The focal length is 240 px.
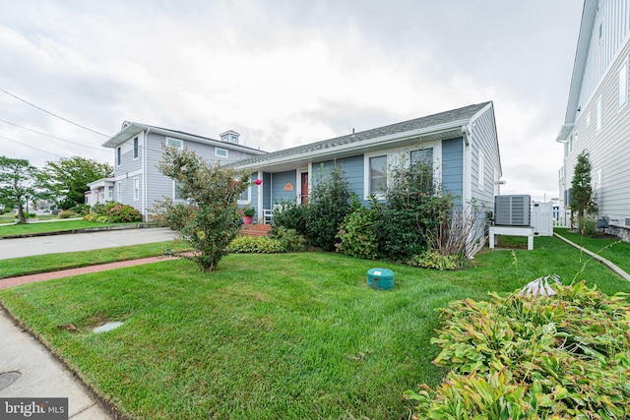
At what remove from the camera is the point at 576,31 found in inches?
366

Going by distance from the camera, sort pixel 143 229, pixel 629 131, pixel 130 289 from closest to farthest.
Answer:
pixel 130 289 → pixel 629 131 → pixel 143 229

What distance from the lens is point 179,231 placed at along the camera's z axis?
4109 mm

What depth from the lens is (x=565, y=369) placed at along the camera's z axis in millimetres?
1328

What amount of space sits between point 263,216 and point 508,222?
8.40 m

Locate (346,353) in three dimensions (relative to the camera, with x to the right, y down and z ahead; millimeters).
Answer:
(271, 1216, 2066)

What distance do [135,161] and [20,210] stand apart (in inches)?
244

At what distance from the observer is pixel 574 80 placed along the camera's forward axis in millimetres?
12602

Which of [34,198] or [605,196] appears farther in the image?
[34,198]

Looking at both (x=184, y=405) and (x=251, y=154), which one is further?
(x=251, y=154)

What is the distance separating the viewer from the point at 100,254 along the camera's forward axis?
6047mm

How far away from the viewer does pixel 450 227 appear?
557 centimetres

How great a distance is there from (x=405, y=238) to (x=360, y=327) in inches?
126

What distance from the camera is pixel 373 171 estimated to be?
7129 millimetres

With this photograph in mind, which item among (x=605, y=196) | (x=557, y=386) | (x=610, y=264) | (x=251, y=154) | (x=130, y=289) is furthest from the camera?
(x=251, y=154)

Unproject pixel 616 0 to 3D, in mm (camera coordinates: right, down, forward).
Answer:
(9665, -6716, 7820)

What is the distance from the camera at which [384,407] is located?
5.01 feet

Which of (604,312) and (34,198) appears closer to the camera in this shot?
(604,312)

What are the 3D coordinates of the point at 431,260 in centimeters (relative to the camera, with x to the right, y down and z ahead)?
(242, 104, 507)

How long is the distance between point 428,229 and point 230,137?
696 inches

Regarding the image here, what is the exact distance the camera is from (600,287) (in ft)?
10.8

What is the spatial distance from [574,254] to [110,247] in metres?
12.1

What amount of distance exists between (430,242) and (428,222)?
0.44 m
